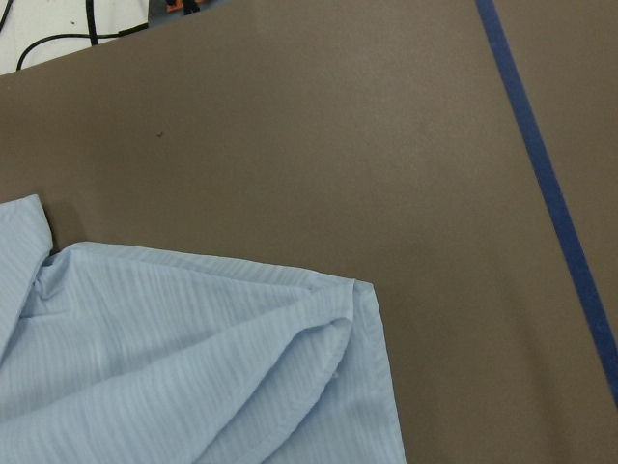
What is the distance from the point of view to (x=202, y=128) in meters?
0.284

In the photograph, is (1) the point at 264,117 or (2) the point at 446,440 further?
(1) the point at 264,117

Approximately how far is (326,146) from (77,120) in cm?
16.9

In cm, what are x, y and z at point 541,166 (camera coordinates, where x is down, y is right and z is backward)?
(-3.6, 12.9, -24.9)

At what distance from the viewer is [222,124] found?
282 mm

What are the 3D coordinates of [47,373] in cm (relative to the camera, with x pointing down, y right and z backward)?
(8.5, -15.6, -26.4)

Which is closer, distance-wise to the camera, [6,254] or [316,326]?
[316,326]

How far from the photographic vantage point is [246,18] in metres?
0.295

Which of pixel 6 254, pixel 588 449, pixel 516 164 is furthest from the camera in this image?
pixel 6 254

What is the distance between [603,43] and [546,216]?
0.361ft

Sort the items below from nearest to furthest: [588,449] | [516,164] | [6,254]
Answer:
[588,449] < [516,164] < [6,254]

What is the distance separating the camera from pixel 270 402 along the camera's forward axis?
0.794 ft

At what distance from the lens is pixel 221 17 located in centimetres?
29.8

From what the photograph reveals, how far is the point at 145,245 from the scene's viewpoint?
27.4 cm

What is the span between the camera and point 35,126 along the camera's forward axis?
0.301 metres

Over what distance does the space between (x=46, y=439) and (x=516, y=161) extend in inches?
12.24

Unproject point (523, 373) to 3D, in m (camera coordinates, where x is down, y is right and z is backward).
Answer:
(0.073, 0.110, -0.229)

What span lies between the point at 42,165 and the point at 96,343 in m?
0.125

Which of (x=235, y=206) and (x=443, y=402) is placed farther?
(x=235, y=206)

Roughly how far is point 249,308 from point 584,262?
183 mm

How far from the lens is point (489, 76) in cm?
26.4

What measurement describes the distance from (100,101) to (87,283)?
121 mm

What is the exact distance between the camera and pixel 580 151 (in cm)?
24.7
